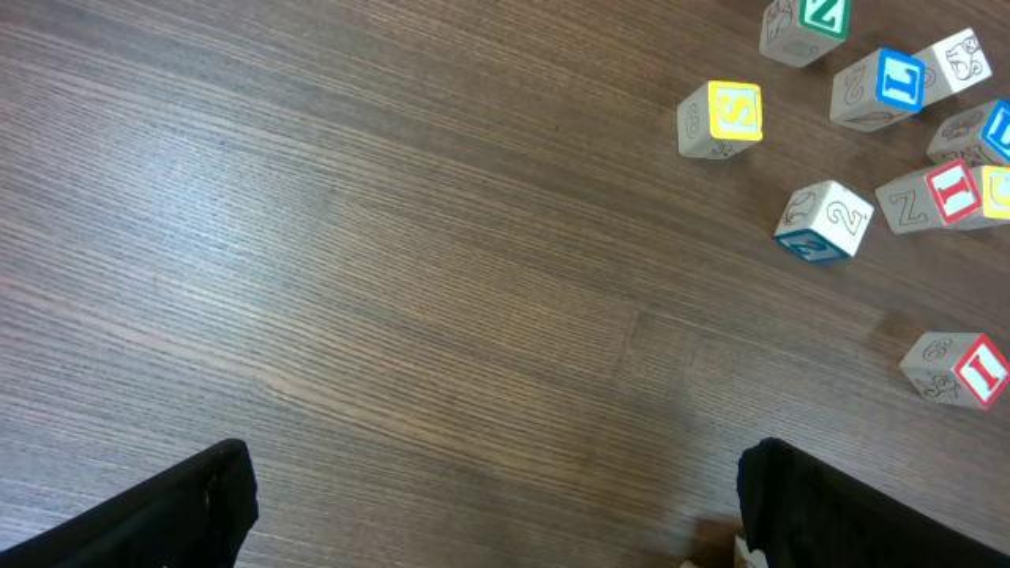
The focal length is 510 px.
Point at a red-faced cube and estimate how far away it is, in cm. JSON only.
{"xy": [955, 368], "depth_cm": 26.7}
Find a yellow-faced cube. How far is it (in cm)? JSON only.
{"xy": [720, 108], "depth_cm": 25.2}
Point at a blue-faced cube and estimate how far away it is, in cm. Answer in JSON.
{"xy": [826, 218], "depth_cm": 26.0}
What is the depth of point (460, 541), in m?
0.242
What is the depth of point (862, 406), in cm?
29.0
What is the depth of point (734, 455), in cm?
27.2
